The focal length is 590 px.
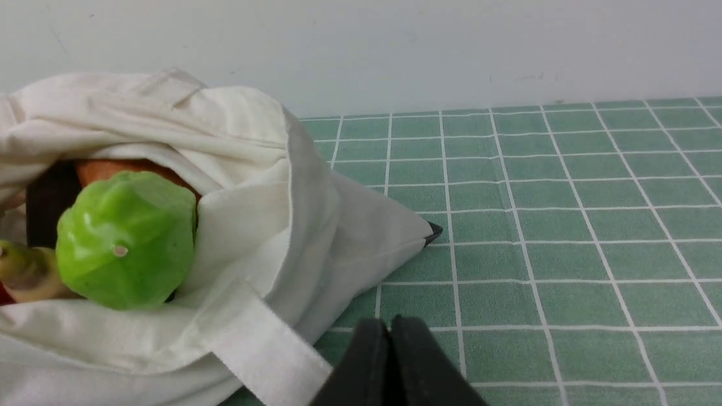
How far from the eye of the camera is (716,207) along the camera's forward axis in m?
0.410

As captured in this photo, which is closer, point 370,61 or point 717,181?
point 717,181

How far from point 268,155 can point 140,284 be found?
9.0cm

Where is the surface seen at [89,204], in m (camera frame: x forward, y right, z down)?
(0.201, -0.092, 0.001)

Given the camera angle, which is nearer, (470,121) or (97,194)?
(97,194)

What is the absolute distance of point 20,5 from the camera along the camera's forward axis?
1.758ft

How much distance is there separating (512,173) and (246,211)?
27.9 cm

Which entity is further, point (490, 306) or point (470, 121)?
point (470, 121)

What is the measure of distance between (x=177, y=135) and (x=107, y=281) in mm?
100

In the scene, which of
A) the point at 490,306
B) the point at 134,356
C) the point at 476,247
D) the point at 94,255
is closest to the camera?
the point at 94,255

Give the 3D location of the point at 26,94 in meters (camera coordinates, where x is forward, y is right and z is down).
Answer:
(0.322, -0.181, -0.059)

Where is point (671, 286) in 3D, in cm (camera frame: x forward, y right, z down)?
(35.2, 18.7, 5.0)

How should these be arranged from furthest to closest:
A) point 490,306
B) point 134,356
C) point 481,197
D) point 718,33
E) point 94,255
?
point 718,33, point 481,197, point 490,306, point 134,356, point 94,255

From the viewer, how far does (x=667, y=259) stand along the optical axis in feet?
1.217

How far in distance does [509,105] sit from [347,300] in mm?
318

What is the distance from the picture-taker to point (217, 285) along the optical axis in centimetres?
24.0

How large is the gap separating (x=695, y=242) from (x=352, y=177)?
0.835 ft

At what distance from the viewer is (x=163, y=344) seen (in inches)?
9.18

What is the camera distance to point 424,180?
1.571 feet

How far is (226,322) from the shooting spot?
8.70 inches

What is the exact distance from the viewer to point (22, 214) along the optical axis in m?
0.329

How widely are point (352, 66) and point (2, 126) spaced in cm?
31.5

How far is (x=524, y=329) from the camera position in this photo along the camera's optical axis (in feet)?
1.101
